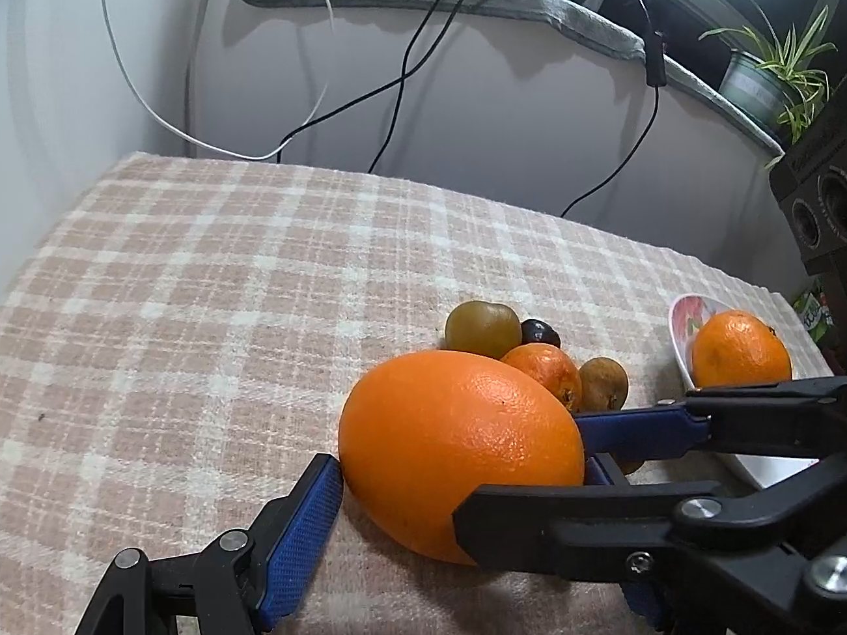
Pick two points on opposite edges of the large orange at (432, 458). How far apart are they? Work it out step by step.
Actual size ≈ 5.9 cm
Opposite edges: (364, 508), (537, 383)
Size in the image = sqrt((537 - 364)^2 + (508 - 383)^2) = 213 px
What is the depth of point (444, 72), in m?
0.34
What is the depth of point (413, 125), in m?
0.39
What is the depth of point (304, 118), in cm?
35.2
